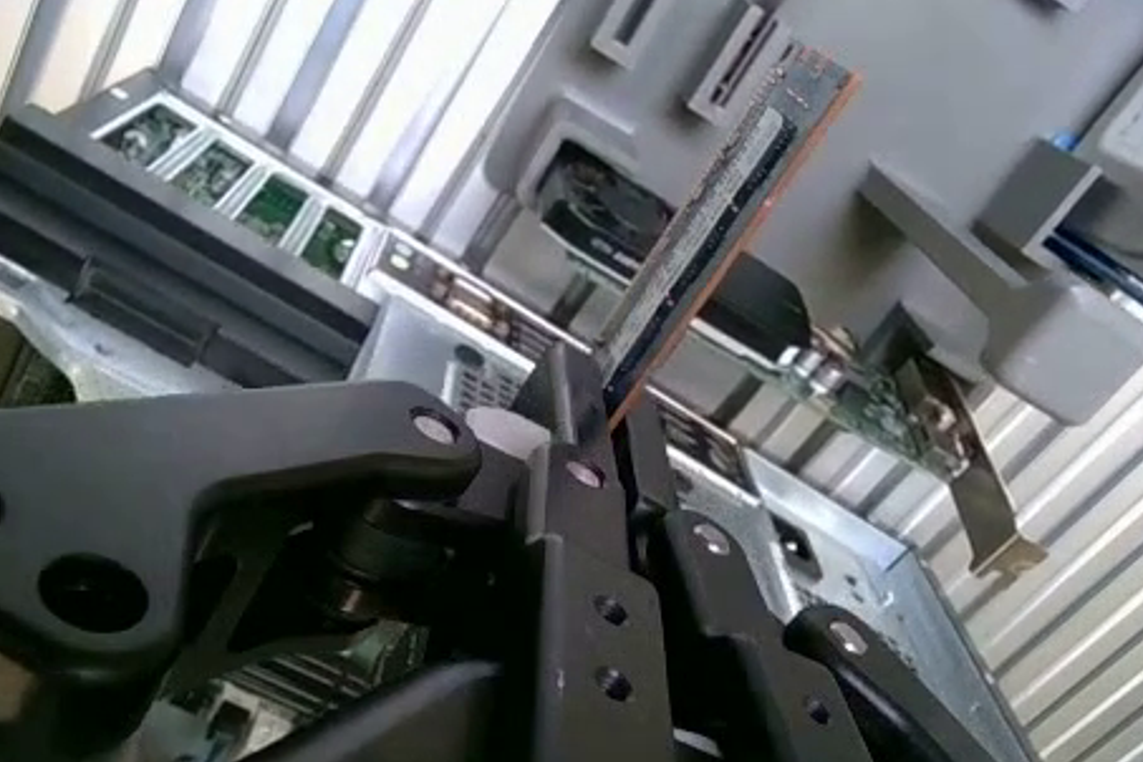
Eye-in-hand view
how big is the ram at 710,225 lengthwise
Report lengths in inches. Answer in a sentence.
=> Along its longest axis, the ram at 710,225 measures 2.1 in.
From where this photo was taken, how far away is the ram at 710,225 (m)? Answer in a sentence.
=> Seen from the camera, the ram at 710,225 lies at a depth of 0.134 m.
